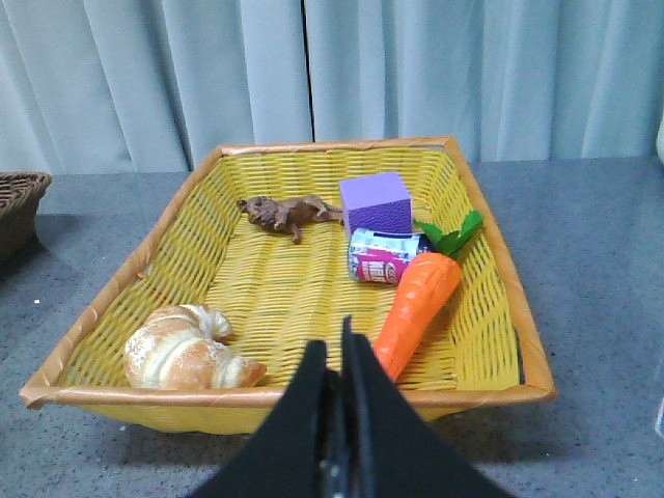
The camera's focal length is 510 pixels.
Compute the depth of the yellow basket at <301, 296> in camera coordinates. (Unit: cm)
45.3cm or so.
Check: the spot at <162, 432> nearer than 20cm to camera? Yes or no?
no
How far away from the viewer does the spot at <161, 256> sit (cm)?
About 44.7cm from the camera.
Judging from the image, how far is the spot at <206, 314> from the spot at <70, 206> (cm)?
I get 41.4cm.
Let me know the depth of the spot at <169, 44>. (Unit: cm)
Looks like 69.1cm.
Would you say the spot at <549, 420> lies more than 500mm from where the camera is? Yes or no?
no
